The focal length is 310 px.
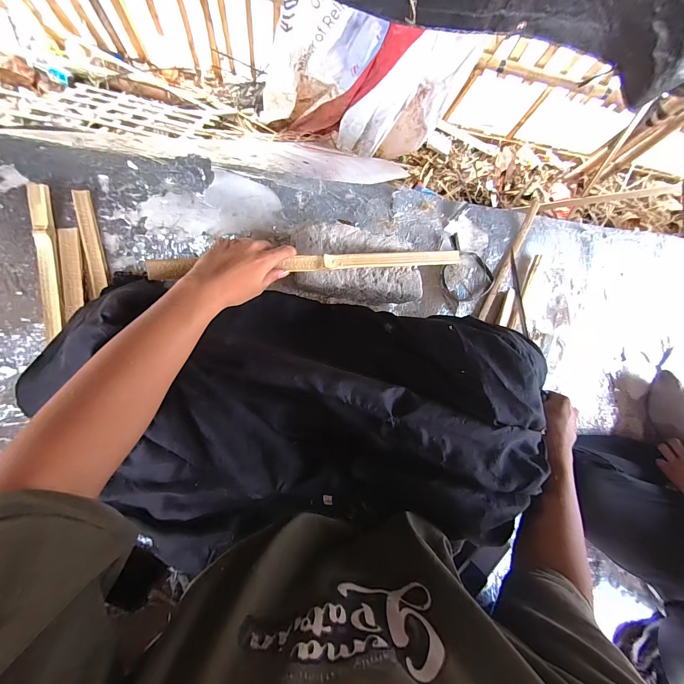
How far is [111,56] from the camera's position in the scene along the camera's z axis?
1.099m

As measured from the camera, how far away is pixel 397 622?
26.0 centimetres

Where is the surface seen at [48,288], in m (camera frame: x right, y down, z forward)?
(-0.479, -0.087, 0.502)

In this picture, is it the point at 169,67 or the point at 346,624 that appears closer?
the point at 346,624

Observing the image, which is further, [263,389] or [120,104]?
[120,104]

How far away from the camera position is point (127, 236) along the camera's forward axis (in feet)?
1.739

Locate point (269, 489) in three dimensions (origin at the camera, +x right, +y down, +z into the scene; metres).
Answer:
(-0.094, 0.191, 0.398)

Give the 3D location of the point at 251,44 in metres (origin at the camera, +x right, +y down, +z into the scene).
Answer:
(-0.315, -1.038, 1.074)

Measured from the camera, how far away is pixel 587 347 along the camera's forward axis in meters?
0.705

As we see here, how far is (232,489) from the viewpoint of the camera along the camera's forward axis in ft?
1.259

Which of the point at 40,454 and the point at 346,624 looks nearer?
the point at 40,454

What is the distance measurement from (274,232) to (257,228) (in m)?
0.031

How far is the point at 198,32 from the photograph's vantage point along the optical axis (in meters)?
1.058

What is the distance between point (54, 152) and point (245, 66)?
3.214 ft

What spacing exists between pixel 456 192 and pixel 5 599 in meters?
1.452

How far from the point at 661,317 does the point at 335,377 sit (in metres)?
0.914

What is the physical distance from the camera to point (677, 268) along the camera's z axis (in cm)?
76.9

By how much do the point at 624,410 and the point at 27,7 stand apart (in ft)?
6.979

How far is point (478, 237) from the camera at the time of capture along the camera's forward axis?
692 millimetres

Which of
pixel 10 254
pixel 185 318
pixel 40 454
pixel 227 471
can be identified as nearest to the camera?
pixel 40 454

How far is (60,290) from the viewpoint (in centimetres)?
50.3

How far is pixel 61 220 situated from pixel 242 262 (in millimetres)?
367

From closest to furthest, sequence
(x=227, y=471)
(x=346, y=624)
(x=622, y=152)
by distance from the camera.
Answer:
(x=346, y=624) → (x=227, y=471) → (x=622, y=152)
